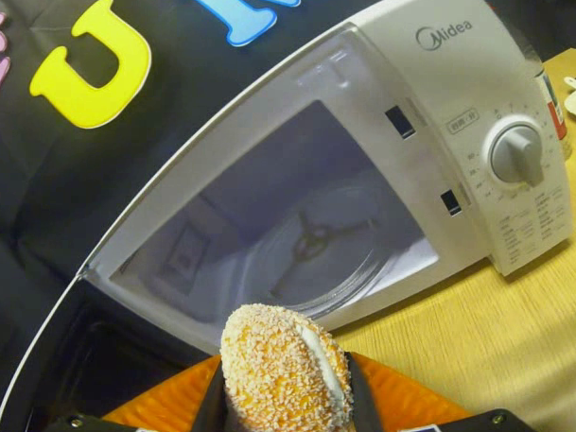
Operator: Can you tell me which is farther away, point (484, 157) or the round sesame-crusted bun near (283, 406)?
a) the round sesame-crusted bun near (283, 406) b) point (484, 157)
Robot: b
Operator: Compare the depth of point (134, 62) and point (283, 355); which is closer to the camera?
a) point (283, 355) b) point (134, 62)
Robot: a
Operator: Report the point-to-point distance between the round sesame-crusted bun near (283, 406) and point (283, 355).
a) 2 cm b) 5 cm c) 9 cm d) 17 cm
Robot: a
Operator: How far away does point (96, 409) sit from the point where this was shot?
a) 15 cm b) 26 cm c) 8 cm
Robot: a
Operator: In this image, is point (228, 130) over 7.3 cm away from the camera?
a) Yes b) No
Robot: a
